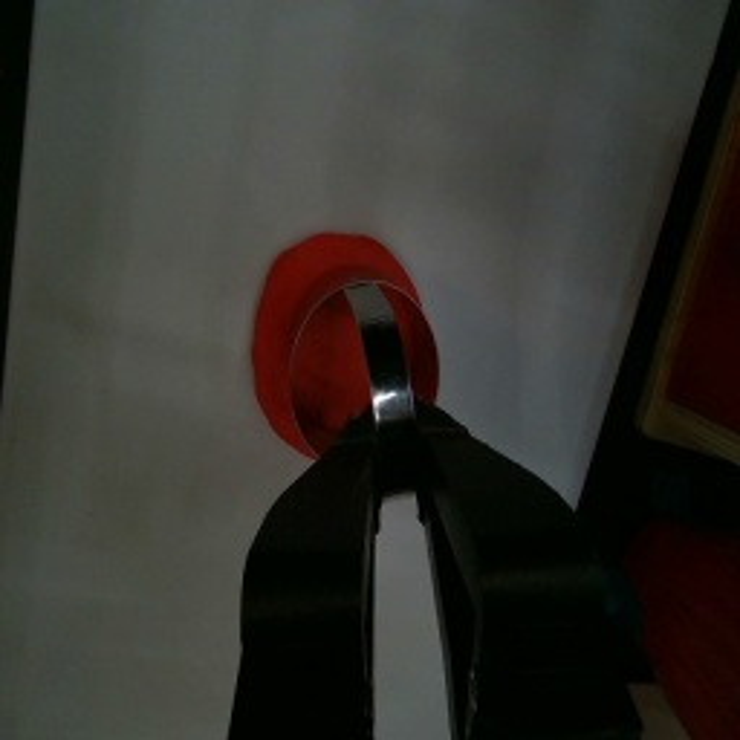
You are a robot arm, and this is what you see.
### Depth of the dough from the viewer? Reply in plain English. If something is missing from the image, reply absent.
Somewhere near 19.1 cm.

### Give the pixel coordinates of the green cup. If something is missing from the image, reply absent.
absent

